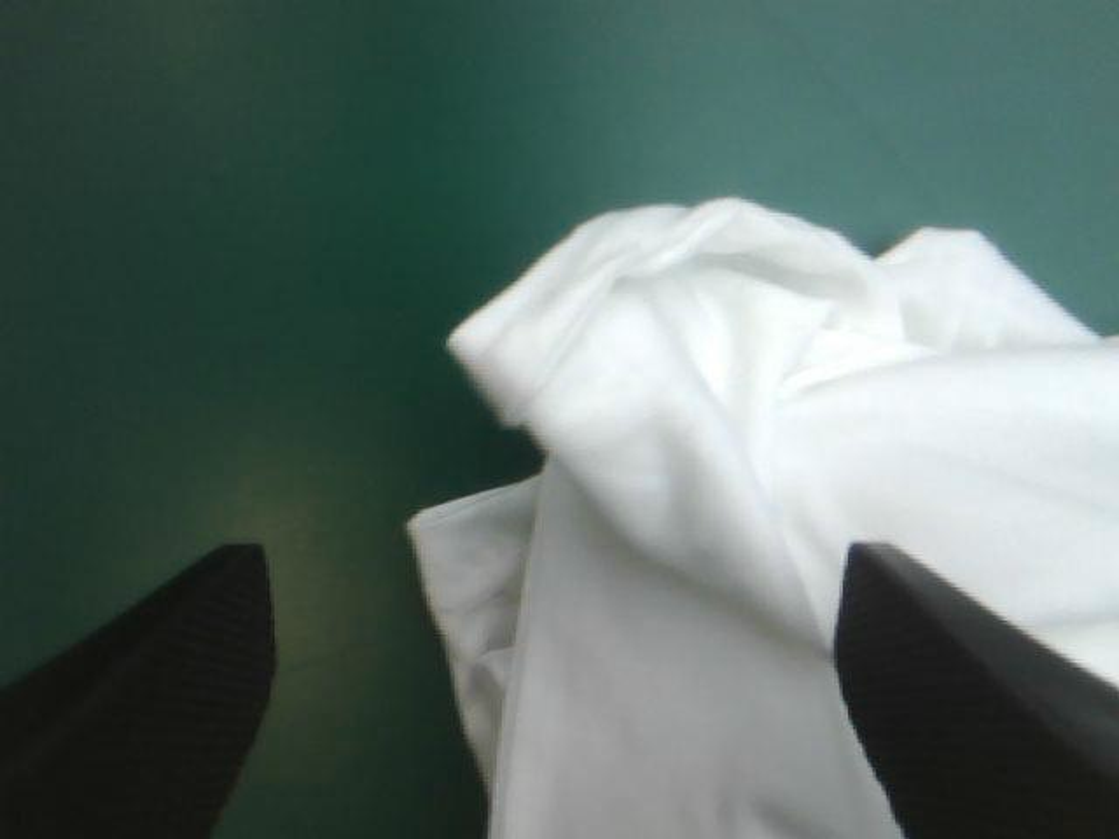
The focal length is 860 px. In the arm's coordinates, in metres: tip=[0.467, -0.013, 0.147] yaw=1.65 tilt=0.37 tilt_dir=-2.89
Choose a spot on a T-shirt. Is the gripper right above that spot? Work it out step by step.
T-shirt: pixel (735, 523)
Where the gripper would land: (577, 537)
Error right in the picture ≈ 0.027 m
Error up in the picture ≈ 0.005 m
Picture right, in the arm's axes = (cos(yaw), sin(yaw)) = (cos(1.65), sin(1.65)) = (-0.079, 0.997)
Picture up, in the arm's axes = (-sin(yaw), cos(yaw)) = (-0.997, -0.079)
Move = error right * picture right + error up * picture up = 0.027 * (-0.079, 0.997) + 0.005 * (-0.997, -0.079) = (-0.007, 0.027) m
New position = tip + move = (0.467, -0.013) + (-0.007, 0.027) = (0.460, 0.014) m
Distance to move = sqrt((-0.007)^2 + 0.027^2) = 0.028 m
Lined up (within 0.02 m)? 0.028 >= 0.02, so no
